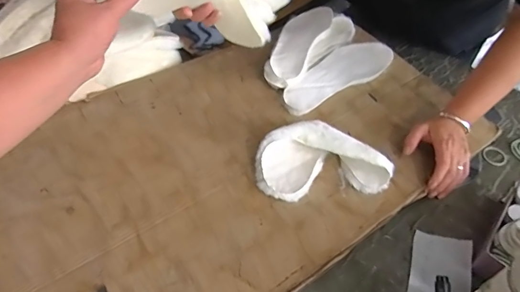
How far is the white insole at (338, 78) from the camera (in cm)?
76.6
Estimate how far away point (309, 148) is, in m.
0.578
